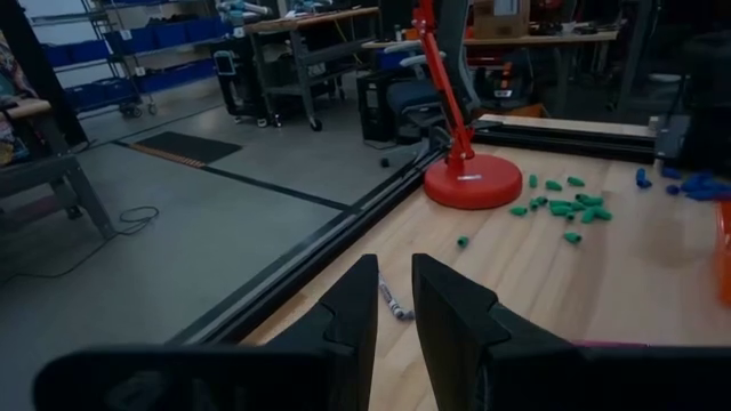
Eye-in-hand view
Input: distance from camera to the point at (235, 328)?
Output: 1.2 ft.
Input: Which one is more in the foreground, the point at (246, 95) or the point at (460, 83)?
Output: The point at (460, 83).
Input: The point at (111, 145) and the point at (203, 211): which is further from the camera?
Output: The point at (111, 145).
